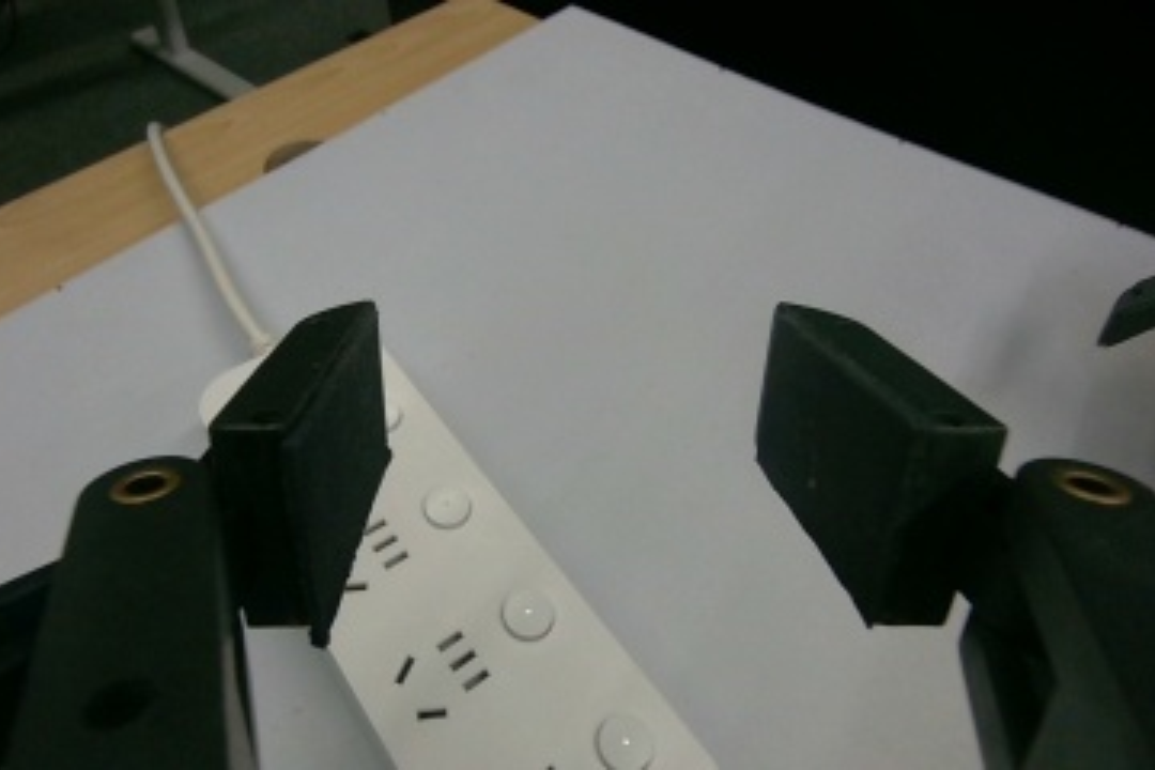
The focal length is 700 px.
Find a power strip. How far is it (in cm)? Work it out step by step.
Pixel: (495, 681)
Opposite edges: (363, 709), (551, 559)
Size in the image = √((551 - 363)² + (709 - 559)²) = 241 px
True size ≈ 6.6 cm
Distance from the camera = focal length · true size / size in the image = 700 · 6.6 / 241 = 19.2 cm
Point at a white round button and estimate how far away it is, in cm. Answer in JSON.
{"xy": [624, 733], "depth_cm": 18.2}
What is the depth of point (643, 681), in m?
0.192
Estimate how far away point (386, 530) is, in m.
0.213
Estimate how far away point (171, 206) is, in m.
0.367
